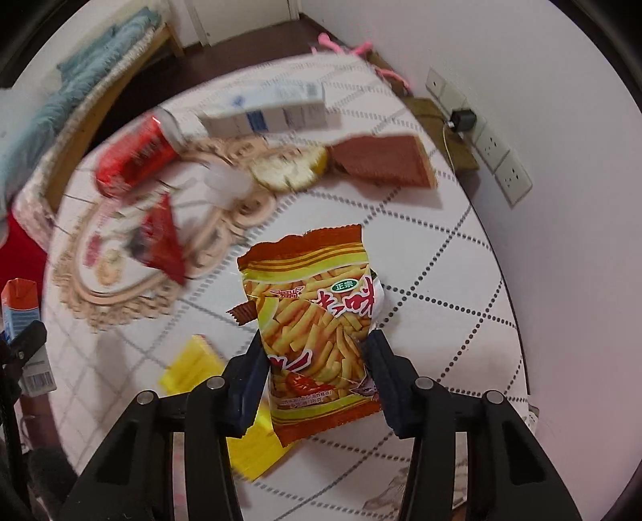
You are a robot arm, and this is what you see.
1. Depth of the bag at (317,320) from the viewer in mm?
106mm, roughly.
2. I want to know how far the point at (329,386) is from the camera. Answer in mm.
Looks like 106mm.
3. Compute the depth of the point at (328,71) in camera coordinates. Answer in mm.
It's about 248mm away.
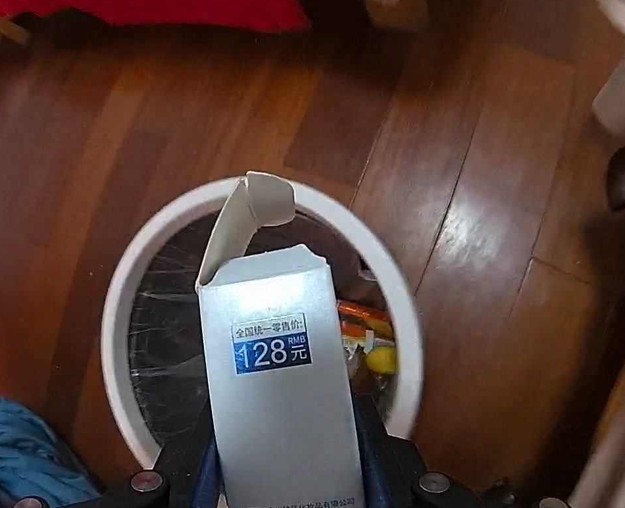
4. Depth of the point at (616,429) from the viewer in mm?
183mm, roughly.
5. I want to know how far the point at (420,146) is from the camera. Answer in mm.
Looks like 515mm.
6. Compute the depth of the tall white-and-blue carton at (286,381) in camera coordinates. Answer in mm.
It's about 101mm away.
